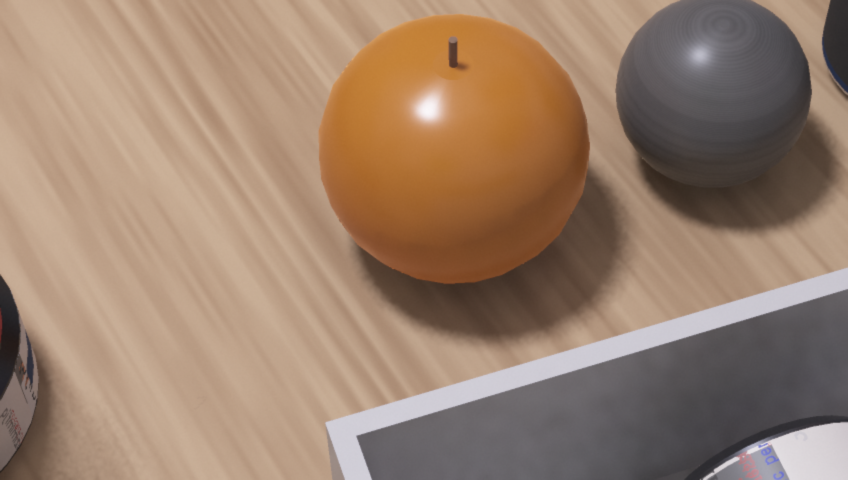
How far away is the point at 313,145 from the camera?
1.861 ft

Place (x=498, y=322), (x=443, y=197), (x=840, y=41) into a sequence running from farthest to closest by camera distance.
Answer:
1. (x=840, y=41)
2. (x=498, y=322)
3. (x=443, y=197)

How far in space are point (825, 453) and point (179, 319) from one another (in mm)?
204

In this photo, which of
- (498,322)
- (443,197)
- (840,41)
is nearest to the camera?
(443,197)

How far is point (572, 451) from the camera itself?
460 millimetres

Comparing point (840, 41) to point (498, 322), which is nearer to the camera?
point (498, 322)

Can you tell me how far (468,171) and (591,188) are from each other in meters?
0.086

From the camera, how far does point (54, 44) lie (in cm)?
59.6

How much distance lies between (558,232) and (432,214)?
47 mm

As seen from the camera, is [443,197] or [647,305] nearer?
[443,197]

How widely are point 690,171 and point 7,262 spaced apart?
8.32 inches

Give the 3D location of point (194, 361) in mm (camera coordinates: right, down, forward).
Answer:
(-68, 36, 519)

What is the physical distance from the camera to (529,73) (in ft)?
1.615

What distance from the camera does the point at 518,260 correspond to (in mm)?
506

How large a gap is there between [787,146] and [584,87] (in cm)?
8.1

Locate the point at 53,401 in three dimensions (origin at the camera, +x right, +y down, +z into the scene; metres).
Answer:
(-0.108, 0.047, 0.512)

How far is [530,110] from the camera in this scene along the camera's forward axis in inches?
19.14

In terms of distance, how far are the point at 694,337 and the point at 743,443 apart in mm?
29

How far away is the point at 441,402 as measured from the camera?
422mm

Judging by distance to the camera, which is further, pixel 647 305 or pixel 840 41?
pixel 840 41

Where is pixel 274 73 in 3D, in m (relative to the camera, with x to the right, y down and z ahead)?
(-0.050, -0.056, 0.586)

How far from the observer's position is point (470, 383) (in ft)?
1.395

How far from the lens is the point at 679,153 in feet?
1.710
